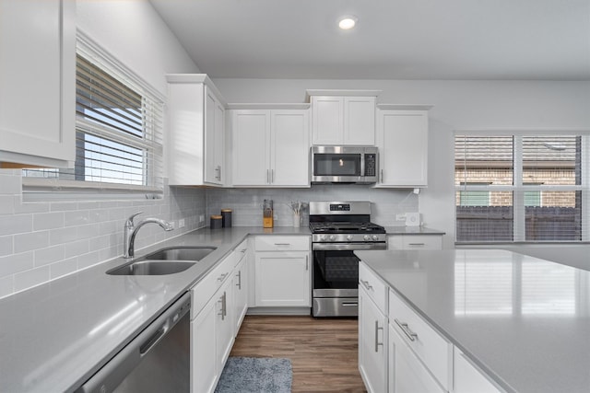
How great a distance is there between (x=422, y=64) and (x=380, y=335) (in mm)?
2996

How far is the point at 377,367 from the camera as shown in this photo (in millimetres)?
1562

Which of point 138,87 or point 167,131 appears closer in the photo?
point 138,87

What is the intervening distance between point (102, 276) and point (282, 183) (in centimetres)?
219

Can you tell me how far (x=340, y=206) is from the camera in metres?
3.70

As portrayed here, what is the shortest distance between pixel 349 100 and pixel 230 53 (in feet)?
4.43

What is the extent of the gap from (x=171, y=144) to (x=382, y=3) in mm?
2018

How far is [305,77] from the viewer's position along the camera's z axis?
3.68m

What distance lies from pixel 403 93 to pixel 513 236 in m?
2.30

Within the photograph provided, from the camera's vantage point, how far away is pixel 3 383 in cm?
61

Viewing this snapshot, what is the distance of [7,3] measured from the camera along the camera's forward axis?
708 millimetres

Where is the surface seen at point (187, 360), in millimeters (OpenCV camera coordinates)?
(-473, 722, 1332)

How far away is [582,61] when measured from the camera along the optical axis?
329 centimetres

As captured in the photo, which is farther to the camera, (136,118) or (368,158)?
(368,158)

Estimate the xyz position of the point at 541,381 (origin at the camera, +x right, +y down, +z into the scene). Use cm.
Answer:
(47, 36, 58)

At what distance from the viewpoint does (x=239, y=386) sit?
1.98 meters

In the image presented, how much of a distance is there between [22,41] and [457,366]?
1.39m

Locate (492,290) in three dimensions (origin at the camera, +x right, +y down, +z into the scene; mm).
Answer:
(741, 353, 1135)

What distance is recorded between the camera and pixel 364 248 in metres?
3.10

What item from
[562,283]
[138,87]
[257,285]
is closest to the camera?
[562,283]

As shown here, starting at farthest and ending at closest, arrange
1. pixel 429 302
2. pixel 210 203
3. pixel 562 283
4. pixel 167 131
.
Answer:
1. pixel 210 203
2. pixel 167 131
3. pixel 562 283
4. pixel 429 302

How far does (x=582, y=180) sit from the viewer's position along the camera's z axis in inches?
151

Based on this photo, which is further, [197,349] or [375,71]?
[375,71]
